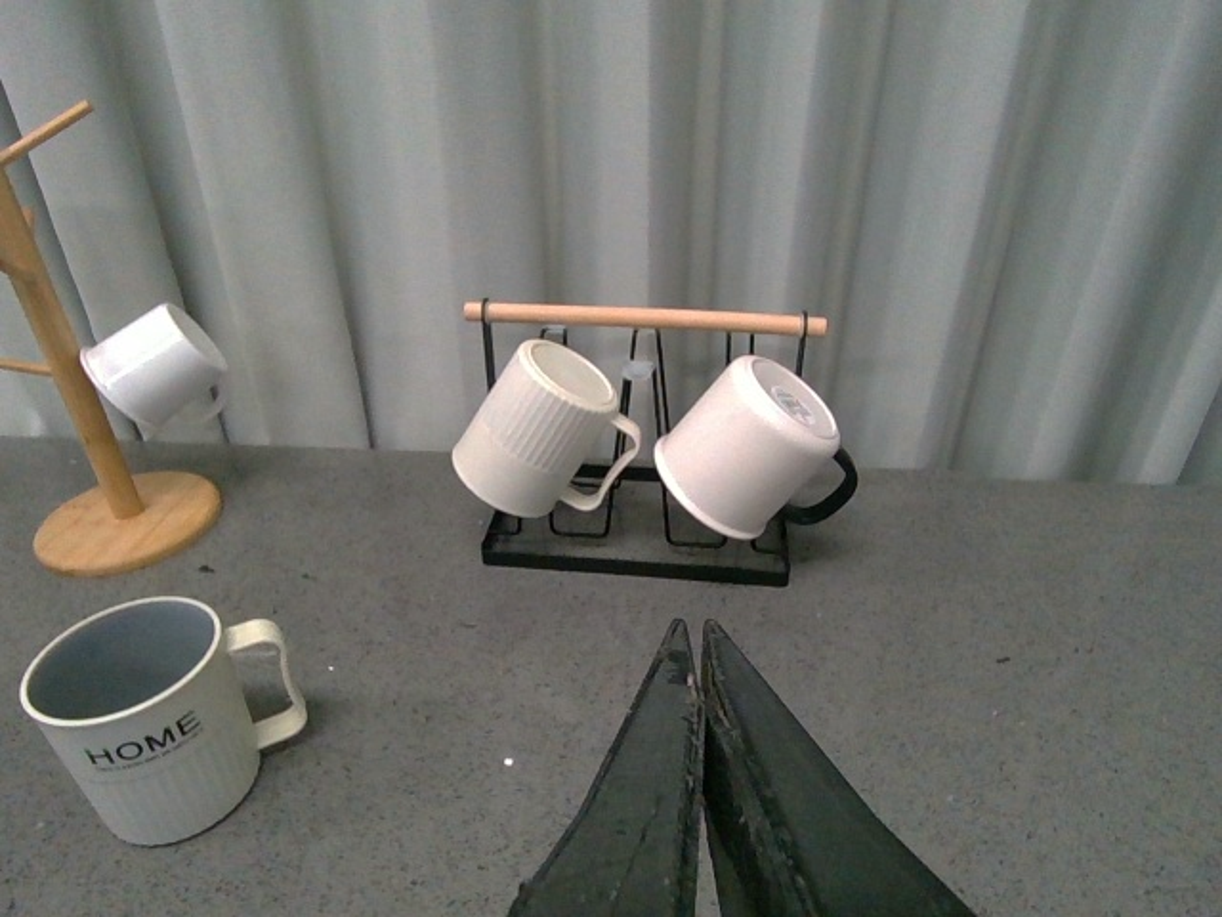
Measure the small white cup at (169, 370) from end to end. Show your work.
Physical size: about 8.3 cm
Edges: (113, 403), (215, 344)
Size in pixels = sqrt((215 - 113)^2 + (403 - 344)^2) = 118 px
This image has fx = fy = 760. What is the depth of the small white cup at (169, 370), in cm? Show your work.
Distance = focal length * physical size / size in pixels = 760 * 8.3 / 118 = 53.5 cm
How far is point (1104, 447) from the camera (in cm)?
67.7
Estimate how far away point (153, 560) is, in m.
0.56
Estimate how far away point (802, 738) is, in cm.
7.6
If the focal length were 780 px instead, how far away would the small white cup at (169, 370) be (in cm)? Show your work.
Distance = focal length * physical size / size in pixels = 780 * 8.3 / 118 = 54.9 cm
